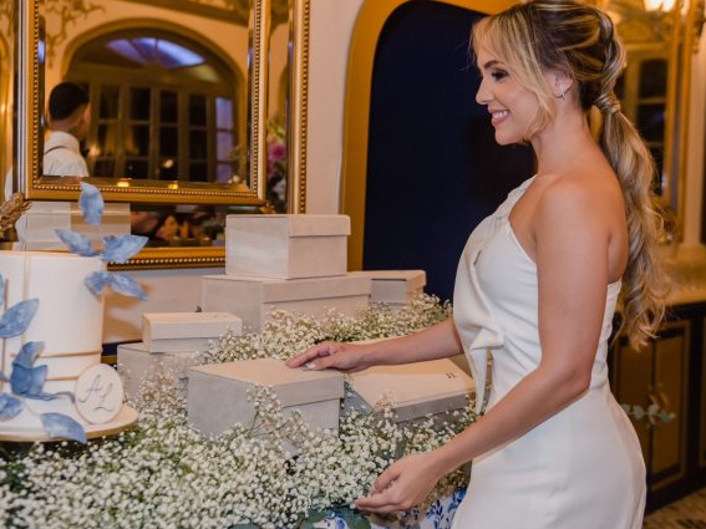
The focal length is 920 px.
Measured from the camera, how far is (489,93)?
74.2 inches

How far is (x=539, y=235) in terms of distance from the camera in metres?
1.68

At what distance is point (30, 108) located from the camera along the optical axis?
7.51ft

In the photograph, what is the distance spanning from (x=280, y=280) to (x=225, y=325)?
27 centimetres

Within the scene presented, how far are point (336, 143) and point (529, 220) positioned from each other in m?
1.63

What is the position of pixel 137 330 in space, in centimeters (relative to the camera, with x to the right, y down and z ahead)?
(-63, 19, 267)

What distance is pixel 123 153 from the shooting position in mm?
2524

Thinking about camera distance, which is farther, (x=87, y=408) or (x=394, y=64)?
(x=394, y=64)

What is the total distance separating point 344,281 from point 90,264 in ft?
3.46

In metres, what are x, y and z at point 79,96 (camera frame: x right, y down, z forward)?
(-0.73, -0.45, 2.40)

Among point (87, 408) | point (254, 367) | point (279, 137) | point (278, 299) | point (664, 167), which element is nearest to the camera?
point (87, 408)

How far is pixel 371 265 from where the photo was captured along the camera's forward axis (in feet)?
11.7

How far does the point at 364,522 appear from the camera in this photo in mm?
1766

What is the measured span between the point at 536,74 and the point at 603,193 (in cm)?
29

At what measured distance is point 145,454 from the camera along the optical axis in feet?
5.28

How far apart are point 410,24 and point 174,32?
1296 mm

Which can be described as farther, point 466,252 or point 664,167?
point 664,167

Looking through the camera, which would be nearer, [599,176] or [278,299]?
[599,176]

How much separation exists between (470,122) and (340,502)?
251 cm

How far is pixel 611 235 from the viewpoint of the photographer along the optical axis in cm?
174

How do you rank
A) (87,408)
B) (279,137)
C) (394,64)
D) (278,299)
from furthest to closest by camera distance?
(394,64) → (279,137) → (278,299) → (87,408)

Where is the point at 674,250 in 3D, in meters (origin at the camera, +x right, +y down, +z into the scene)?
(1.92, -0.08, 5.59)

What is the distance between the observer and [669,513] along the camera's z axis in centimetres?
491
